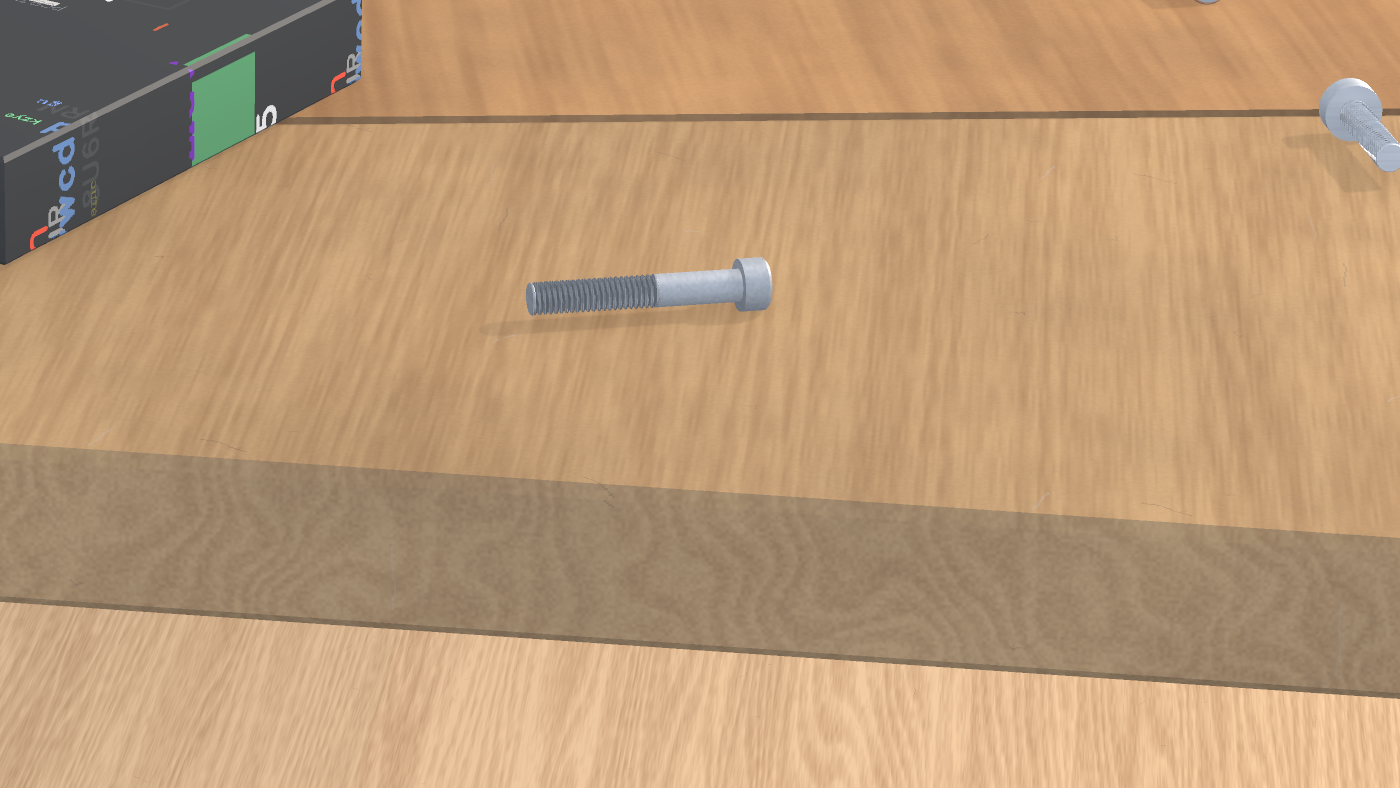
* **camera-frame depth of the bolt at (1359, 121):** 95.0 cm.
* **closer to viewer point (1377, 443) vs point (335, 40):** Point (1377, 443).
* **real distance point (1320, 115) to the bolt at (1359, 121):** 1.4 cm.
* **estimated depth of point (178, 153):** 91.1 cm.
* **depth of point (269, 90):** 93.5 cm.
